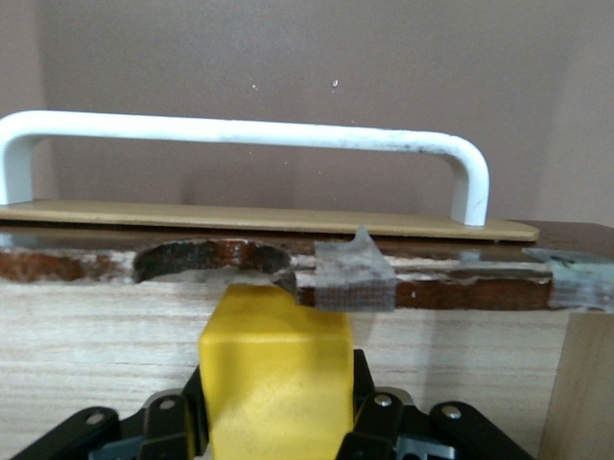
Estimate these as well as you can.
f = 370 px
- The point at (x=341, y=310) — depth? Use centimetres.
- 9 centimetres or so.
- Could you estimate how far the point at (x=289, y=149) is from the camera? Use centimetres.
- Close to 26 centimetres.
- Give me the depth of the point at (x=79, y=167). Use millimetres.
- I'd estimate 255 millimetres.
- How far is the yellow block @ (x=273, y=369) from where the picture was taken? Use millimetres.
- I'd estimate 121 millimetres.
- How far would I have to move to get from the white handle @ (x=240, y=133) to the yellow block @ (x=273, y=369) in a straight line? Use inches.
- Somewhere around 3 inches.
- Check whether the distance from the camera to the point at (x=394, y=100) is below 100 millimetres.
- No
